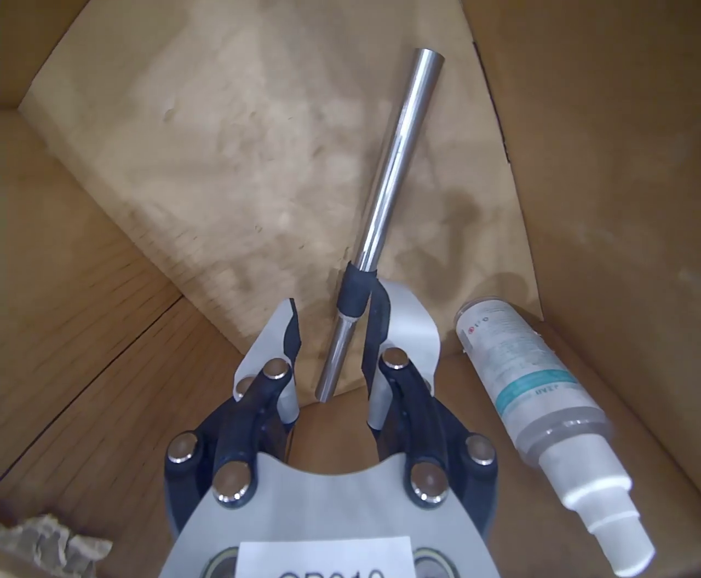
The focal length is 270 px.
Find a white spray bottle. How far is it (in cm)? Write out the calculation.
Position in the image: (537, 398)
Edges: (524, 462), (597, 403)
Apparent size = √((597 - 524)² + (462 - 403)²) = 94 px
Actual size ≈ 4.2 cm
Depth = focal length × actual size / apparent size = 270 × 4.2 / 94 = 12.1 cm
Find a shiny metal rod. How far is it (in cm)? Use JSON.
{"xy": [395, 179], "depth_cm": 14.4}
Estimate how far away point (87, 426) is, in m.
0.113
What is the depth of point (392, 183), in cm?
14.5
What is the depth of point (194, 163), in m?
0.150
